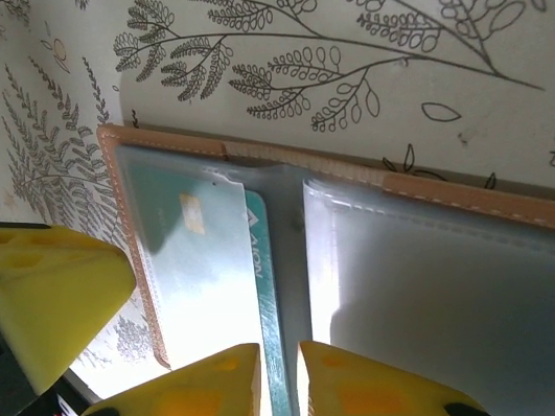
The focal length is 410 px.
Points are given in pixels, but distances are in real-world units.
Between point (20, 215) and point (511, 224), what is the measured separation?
27.1 cm

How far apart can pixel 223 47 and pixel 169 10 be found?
0.020m

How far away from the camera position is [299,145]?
0.091 metres

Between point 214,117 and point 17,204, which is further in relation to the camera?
point 17,204

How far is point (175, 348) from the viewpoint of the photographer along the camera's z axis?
15.4 cm

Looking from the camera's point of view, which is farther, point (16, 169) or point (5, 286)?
point (16, 169)

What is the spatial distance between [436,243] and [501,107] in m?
0.025

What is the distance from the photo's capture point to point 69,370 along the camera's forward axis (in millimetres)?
331

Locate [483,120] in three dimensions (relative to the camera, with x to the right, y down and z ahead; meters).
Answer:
(0.033, -0.014, 0.065)

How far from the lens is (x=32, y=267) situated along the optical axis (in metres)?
0.112

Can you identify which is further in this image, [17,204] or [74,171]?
[17,204]

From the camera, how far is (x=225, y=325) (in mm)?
121

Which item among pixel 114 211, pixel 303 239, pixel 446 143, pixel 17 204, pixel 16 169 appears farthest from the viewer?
pixel 17 204

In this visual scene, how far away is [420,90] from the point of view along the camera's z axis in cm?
7.0

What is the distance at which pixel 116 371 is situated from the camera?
0.248m

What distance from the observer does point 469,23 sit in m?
0.061

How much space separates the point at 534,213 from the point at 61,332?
118mm

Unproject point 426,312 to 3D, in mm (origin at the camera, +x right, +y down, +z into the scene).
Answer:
(29, 20, 80)

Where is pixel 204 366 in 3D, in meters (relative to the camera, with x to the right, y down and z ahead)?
(-0.014, 0.030, 0.077)

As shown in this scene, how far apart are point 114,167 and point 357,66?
3.82 inches

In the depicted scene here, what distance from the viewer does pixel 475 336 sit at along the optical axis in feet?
0.248

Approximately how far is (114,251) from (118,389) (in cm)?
17.5

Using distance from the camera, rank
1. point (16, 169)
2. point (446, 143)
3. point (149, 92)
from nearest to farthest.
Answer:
point (446, 143) → point (149, 92) → point (16, 169)
